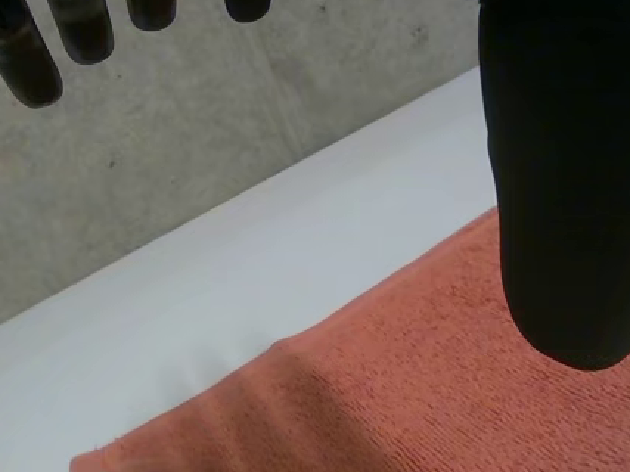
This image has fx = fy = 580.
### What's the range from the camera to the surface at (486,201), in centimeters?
The camera is 41.5 centimeters from the surface at (486,201).

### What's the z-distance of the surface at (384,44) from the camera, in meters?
Roughly 0.742 meters.

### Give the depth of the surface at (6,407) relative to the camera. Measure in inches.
Maybe 16.5 inches.

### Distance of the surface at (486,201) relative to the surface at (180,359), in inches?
approx 9.3 inches

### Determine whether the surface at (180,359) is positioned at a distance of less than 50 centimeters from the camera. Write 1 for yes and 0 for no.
1

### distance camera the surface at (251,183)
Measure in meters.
Looks like 0.706 meters.

